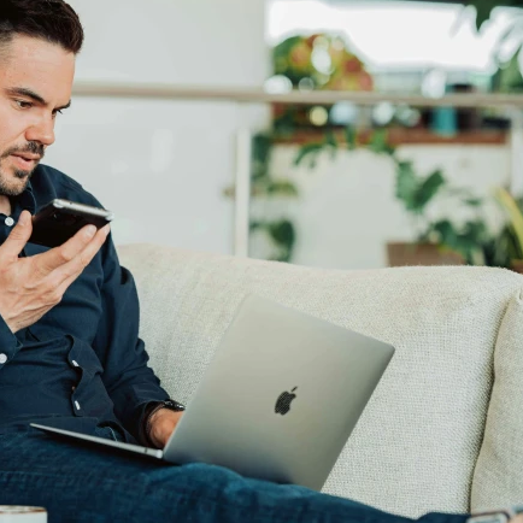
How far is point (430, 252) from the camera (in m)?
4.066
